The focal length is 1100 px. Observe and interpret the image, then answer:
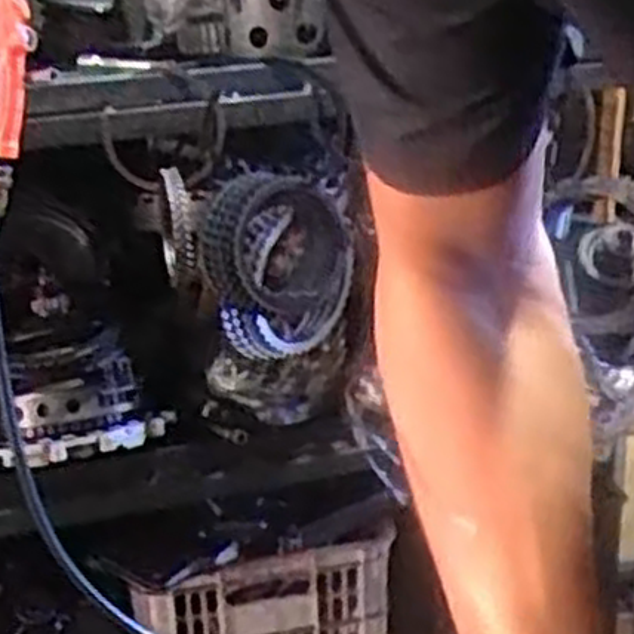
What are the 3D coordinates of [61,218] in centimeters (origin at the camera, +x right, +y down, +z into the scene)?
(-29.4, -11.3, 125.1)

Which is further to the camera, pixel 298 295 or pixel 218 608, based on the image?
pixel 218 608

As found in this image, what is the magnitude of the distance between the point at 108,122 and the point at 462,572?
728 millimetres

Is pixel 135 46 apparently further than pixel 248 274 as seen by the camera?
Yes

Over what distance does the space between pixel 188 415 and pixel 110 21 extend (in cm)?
61.4

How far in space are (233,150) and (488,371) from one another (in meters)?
0.683

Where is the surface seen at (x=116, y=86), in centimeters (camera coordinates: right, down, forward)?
(-20.2, -23.1, 110.1)

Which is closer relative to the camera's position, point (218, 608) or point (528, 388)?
point (528, 388)

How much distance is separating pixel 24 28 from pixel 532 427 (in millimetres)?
720

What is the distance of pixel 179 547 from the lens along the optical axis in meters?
1.300

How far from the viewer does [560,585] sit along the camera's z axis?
47.6 centimetres

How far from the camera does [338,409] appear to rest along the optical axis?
1.243 metres

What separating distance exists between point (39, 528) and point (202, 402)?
0.223 meters

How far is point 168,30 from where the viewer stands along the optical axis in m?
1.497

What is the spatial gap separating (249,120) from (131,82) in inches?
5.02

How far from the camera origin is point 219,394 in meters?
1.199

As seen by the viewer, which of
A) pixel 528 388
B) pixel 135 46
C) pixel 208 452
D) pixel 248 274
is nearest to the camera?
pixel 528 388

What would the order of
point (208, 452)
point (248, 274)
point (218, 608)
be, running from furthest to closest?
point (218, 608) → point (208, 452) → point (248, 274)

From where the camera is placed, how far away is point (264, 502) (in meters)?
1.347

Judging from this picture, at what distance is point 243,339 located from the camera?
3.715 ft

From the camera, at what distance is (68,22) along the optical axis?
1.498 m

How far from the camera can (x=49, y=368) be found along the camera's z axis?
3.642 ft

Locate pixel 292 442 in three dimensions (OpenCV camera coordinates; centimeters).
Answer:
(-2.7, 13.9, 121.4)
